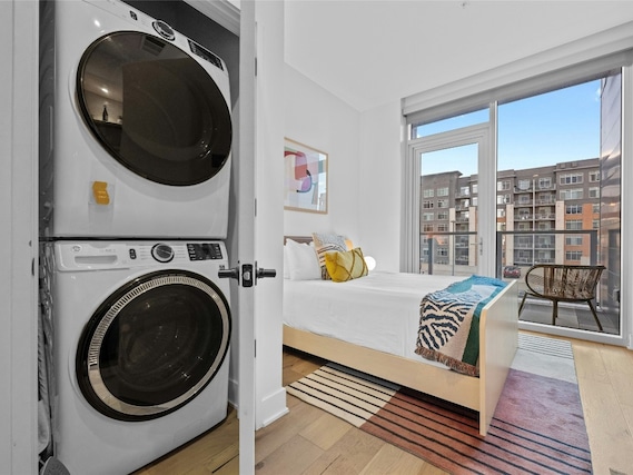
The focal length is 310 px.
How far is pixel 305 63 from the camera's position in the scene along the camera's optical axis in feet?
10.9

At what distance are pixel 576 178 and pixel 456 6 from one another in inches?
88.6

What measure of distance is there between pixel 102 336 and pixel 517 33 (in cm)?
378

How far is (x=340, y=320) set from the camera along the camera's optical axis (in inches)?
87.4

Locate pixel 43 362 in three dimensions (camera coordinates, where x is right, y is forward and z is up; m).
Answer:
(-0.97, 1.13, -0.44)

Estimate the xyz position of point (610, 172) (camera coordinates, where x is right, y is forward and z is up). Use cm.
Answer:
(294, 310, 64)

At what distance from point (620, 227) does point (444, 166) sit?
6.04ft

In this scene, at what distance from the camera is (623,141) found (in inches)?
113

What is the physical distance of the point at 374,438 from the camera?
1520 millimetres

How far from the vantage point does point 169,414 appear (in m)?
1.38

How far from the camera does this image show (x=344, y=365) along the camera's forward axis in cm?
227

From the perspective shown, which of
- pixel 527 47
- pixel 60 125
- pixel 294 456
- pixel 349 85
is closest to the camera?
pixel 60 125

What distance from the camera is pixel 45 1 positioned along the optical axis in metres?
1.14

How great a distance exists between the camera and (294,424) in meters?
1.65

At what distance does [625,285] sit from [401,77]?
303cm

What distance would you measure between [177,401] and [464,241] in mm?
3575

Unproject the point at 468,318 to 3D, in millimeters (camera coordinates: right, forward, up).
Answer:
(799, 1631, -426)

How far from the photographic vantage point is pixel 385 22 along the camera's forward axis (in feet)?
8.78

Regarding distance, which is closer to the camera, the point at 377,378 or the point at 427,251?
the point at 377,378

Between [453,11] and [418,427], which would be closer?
[418,427]

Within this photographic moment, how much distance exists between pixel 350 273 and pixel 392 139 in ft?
7.42

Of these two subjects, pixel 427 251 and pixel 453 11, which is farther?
pixel 427 251

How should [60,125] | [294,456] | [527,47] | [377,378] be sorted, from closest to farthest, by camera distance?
[60,125] < [294,456] < [377,378] < [527,47]
